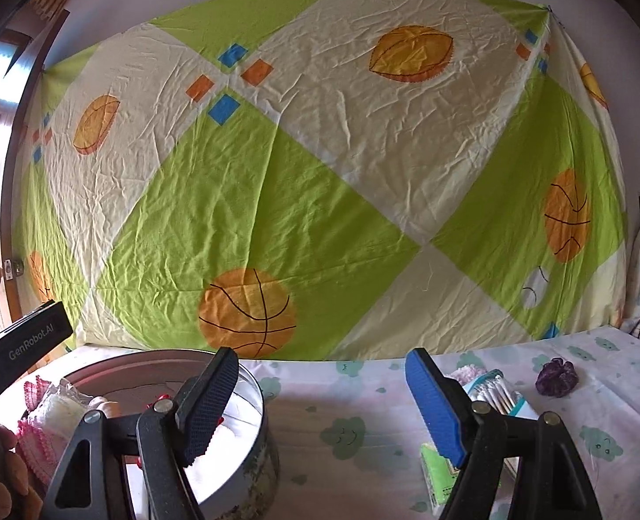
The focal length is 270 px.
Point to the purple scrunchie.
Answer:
(554, 375)

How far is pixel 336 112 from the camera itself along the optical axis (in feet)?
1.032

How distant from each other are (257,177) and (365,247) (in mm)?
165

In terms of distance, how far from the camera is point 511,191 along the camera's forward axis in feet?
1.081

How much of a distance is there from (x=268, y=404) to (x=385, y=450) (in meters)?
0.153

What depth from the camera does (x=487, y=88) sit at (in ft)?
0.968

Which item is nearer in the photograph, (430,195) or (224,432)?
(224,432)

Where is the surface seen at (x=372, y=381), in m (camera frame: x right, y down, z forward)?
(0.069, 0.159, 0.325)

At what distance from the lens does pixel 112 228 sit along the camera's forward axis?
13.86 inches

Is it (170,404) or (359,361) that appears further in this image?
(359,361)

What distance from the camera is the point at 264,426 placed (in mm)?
168

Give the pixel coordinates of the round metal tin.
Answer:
[252, 421]

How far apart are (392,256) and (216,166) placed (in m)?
0.264

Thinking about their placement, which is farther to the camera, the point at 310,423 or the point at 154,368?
the point at 154,368

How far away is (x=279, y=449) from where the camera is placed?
0.685 feet

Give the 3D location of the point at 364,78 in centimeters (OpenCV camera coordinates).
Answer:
(6.0, -25.0, 30.6)

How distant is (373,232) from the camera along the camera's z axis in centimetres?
33.7

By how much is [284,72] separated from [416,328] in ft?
1.378

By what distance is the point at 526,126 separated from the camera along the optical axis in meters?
0.297
